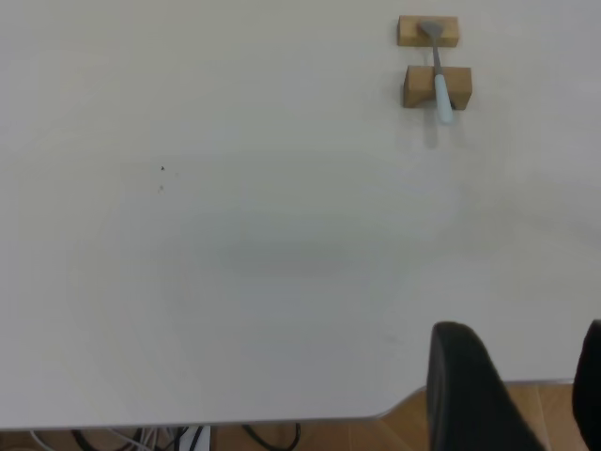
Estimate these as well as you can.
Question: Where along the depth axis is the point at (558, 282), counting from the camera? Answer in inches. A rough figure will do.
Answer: About 20 in

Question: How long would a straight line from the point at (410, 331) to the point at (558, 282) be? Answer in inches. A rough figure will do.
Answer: About 5 in

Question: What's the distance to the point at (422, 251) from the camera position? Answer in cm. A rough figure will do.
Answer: About 51 cm

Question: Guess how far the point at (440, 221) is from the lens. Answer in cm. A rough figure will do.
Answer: About 52 cm

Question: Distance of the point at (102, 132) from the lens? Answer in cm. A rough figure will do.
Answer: About 57 cm

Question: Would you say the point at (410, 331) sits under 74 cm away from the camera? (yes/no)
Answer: Yes

